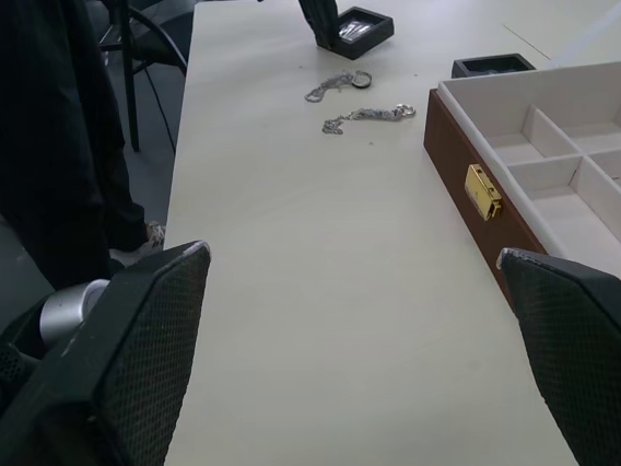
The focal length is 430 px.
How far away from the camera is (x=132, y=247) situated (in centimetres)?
122.5

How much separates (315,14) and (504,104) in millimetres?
248

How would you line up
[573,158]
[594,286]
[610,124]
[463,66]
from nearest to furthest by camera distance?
[594,286] → [573,158] → [610,124] → [463,66]

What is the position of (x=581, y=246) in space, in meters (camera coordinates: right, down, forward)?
(0.163, 0.008, 0.251)

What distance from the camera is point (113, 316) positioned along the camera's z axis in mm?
66

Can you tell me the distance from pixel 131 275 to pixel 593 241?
0.27 metres

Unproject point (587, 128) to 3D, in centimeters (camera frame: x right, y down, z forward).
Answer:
(22.4, -8.4, 33.2)

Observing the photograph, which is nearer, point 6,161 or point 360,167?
point 360,167

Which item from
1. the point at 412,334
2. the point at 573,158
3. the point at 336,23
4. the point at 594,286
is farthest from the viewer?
the point at 336,23

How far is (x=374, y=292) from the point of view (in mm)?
250

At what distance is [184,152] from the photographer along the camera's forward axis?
370 millimetres

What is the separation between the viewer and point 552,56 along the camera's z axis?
44.3 centimetres

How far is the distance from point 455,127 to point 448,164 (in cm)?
2.9

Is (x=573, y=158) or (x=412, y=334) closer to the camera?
(x=412, y=334)

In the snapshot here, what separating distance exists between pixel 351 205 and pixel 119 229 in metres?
1.00

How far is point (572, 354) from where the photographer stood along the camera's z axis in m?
0.07

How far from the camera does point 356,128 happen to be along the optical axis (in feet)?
1.23

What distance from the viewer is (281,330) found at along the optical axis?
0.777ft

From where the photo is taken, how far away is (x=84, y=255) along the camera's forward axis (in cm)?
95.0

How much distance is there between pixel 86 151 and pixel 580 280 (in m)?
0.94

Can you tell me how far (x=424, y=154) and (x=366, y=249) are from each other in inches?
4.49

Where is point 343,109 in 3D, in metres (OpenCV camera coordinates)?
(0.032, -0.117, 0.401)

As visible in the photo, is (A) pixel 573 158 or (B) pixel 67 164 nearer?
(A) pixel 573 158
